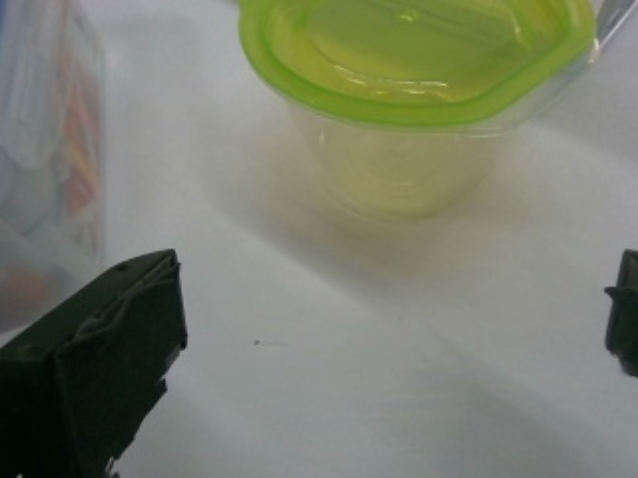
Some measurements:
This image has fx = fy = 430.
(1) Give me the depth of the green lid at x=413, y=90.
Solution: about 20.2 centimeters
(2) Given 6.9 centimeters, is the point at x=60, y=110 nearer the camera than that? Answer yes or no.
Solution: no
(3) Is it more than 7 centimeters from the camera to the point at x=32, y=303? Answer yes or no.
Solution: yes
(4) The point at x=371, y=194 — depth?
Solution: about 17.2 centimeters
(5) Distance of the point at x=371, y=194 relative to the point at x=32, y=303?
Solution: about 12.7 centimeters
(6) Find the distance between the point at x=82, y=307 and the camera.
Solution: about 7.0 centimeters
